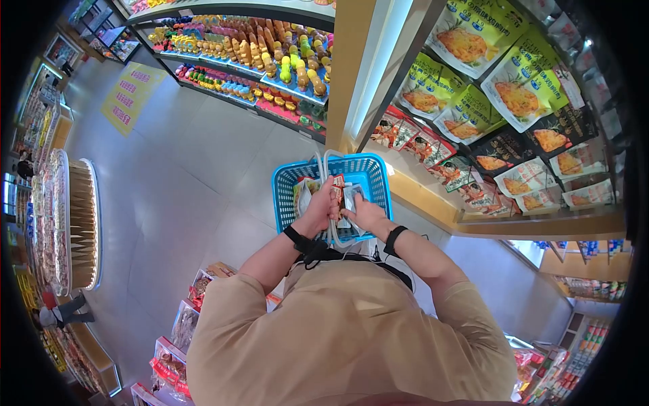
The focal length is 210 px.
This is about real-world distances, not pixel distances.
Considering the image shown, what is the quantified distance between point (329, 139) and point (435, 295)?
2.804 feet

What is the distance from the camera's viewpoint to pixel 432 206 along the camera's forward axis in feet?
4.65

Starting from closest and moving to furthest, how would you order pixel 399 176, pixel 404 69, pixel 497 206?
pixel 404 69 → pixel 497 206 → pixel 399 176

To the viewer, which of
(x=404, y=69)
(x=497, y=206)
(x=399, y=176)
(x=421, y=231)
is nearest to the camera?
(x=404, y=69)

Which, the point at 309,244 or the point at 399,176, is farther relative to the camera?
the point at 399,176

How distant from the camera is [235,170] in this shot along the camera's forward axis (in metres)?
1.55

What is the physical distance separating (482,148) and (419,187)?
85.8cm

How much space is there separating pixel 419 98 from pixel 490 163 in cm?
35.3

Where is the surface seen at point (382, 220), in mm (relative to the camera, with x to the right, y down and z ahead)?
(162, 72, 540)

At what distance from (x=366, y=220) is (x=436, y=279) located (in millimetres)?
254

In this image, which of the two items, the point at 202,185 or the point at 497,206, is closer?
the point at 497,206

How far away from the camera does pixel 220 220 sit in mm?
1520

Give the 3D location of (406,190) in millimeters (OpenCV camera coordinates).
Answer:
(593, -23, 1393)

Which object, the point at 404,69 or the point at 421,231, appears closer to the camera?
the point at 404,69

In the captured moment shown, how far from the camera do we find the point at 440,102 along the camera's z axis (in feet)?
1.73

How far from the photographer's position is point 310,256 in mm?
501

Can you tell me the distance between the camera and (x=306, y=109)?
126.8 centimetres

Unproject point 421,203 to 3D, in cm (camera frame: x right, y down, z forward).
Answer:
(72.5, 7.7, 140.7)

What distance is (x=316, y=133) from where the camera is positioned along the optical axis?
1.43 meters

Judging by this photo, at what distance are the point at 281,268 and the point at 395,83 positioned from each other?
0.55 meters

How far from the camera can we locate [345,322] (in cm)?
25.3

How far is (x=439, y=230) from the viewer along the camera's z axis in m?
1.52

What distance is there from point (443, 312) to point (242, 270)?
422mm
